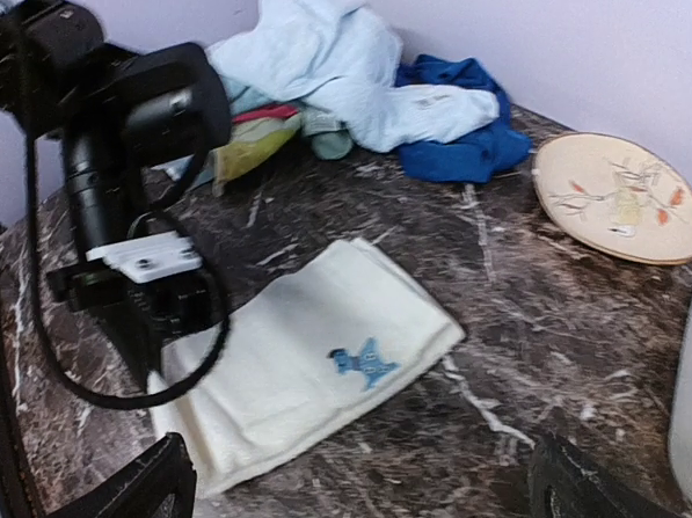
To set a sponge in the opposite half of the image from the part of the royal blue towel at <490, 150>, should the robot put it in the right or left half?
Left

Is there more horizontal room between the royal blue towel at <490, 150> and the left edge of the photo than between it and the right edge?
Yes

